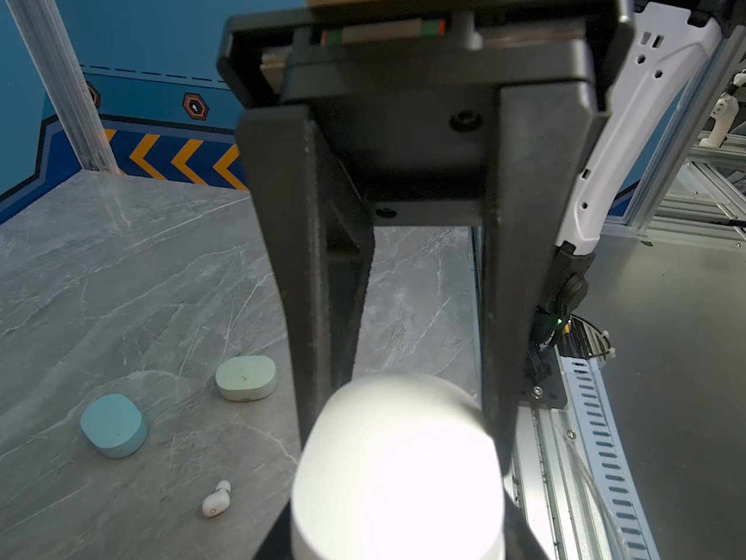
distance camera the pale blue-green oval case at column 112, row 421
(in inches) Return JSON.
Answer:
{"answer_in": 14.2}
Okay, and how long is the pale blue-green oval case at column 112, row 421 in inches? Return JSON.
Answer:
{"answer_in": 2.4}
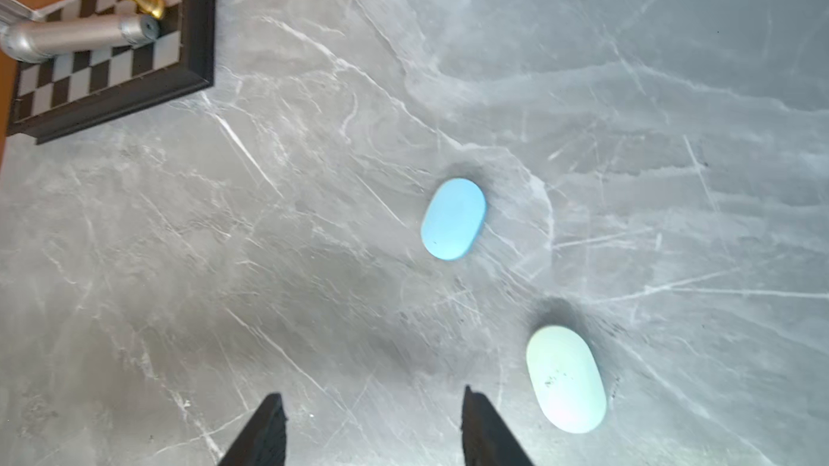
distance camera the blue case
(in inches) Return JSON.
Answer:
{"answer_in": 11.7}
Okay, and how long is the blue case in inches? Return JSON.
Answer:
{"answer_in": 2.3}
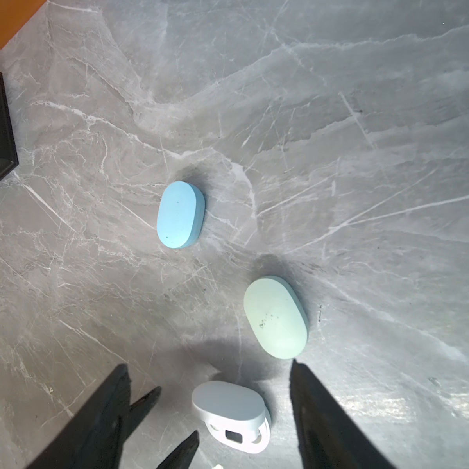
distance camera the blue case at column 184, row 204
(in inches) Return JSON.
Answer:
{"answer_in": 9.5}
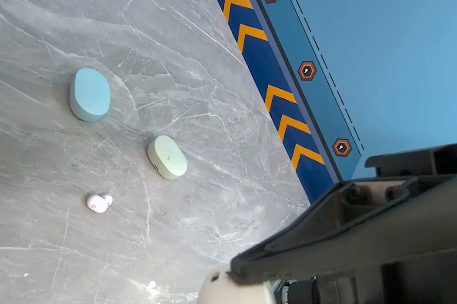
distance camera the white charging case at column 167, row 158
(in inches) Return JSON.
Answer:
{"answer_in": 15.2}
